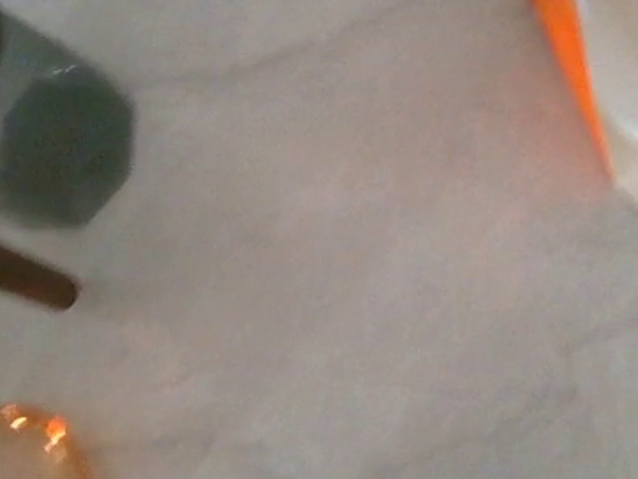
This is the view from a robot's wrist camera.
Camera-to-spot at (309,256) range in centimetres? -> 31.3 centimeters
does the spot at (235,127) sit closer to the lens than the spot at (453,235) does -> nope
Need depth of the spot at (117,117) from the camera. Answer in centimetres. -> 35.8 centimeters
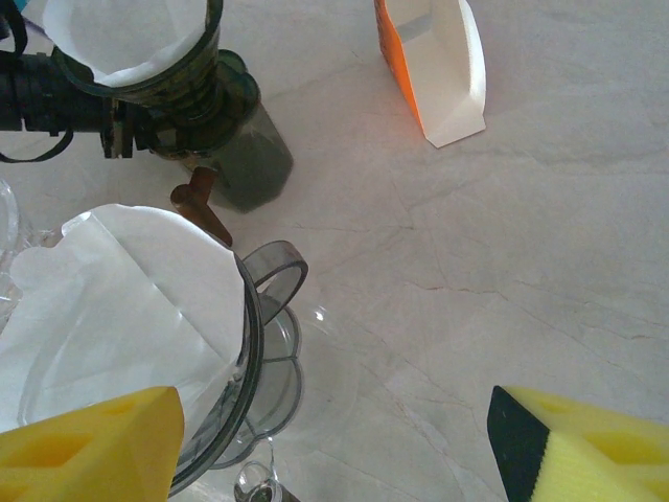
Camera-to-spot at (221,418) range in centimetres? -> 13.8 centimeters
does the spot at (282,25) sit closer to the lens than the spot at (563,44) does -> nope
Need depth of the spot at (389,200) from the camera. Answer in centimetres. -> 35.3 centimeters
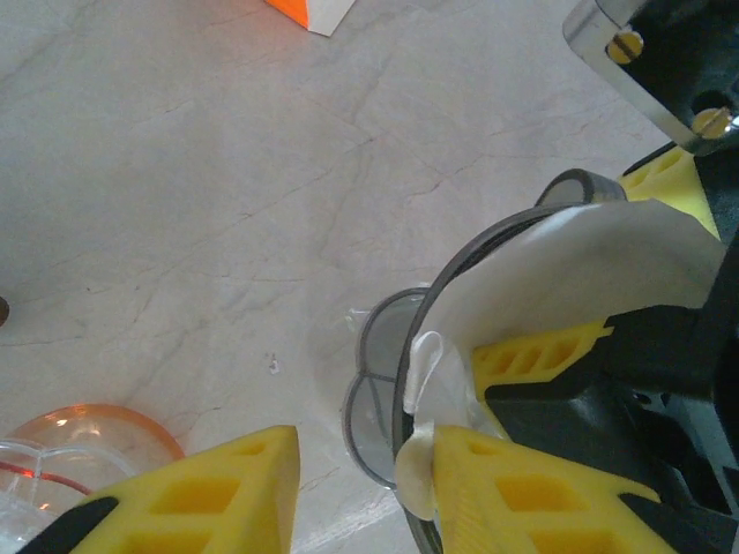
Camera-to-spot at (491,269) range in centimetres? -> 9.8 centimeters
does the spot at (222,305) sit closer to the lens than the spot at (430,322) does -> nope
Need depth of the spot at (442,209) from the camera. Answer in centimetres. -> 30.9 centimeters
